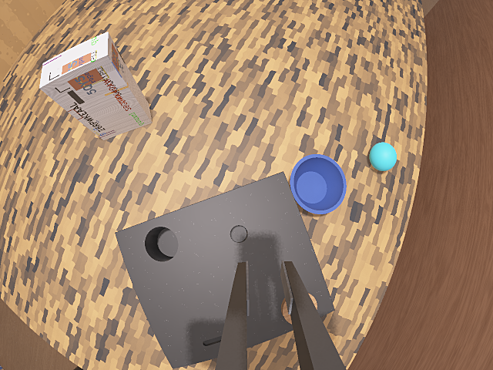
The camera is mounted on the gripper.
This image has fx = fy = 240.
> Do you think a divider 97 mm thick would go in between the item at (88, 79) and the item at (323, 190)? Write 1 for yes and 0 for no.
1
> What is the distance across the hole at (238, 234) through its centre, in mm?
17
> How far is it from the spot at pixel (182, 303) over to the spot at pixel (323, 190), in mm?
213
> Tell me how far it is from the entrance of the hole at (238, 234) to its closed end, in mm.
13
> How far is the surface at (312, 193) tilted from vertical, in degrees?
90
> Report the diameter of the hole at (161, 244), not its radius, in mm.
35
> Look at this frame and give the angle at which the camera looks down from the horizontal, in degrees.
79
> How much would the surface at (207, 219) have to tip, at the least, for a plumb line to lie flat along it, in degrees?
90
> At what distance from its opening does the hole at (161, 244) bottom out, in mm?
45
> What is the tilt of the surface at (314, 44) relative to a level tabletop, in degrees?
0
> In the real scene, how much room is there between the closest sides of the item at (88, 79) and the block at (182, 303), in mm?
129
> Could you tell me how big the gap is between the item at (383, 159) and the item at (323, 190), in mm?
58
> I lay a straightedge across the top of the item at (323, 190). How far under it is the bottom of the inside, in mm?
27
